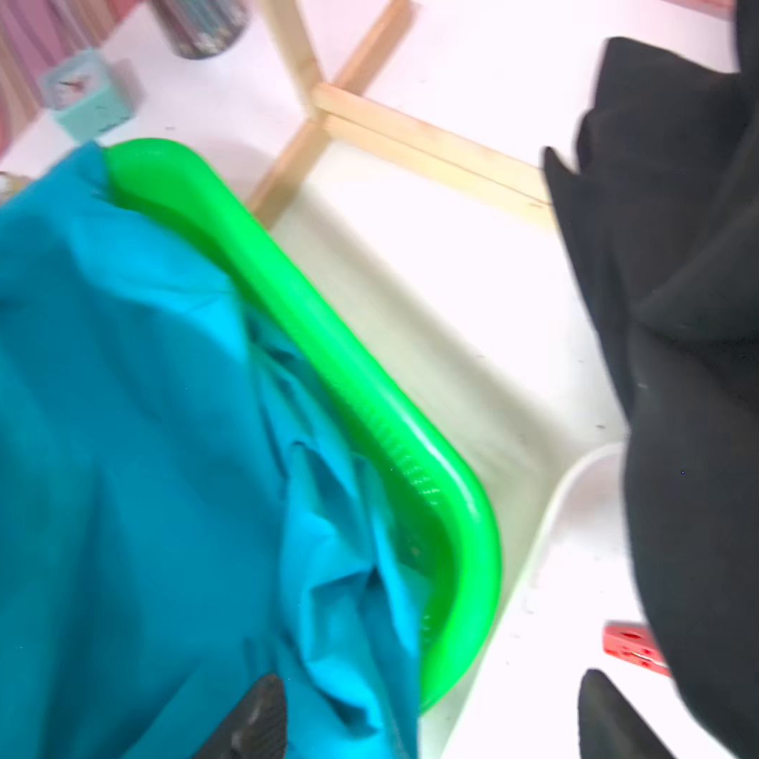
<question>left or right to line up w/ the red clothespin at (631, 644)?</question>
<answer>right</answer>
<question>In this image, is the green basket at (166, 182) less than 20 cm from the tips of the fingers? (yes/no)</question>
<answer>no</answer>
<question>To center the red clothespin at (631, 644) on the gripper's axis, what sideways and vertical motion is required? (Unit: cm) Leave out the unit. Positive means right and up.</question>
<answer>[11.0, -14.5]</answer>
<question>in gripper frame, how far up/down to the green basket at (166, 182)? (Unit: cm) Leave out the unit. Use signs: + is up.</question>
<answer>8.1</answer>
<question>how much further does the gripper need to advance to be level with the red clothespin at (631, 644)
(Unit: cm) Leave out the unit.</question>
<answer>13.7</answer>
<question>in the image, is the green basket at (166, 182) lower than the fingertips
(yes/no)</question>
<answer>no</answer>
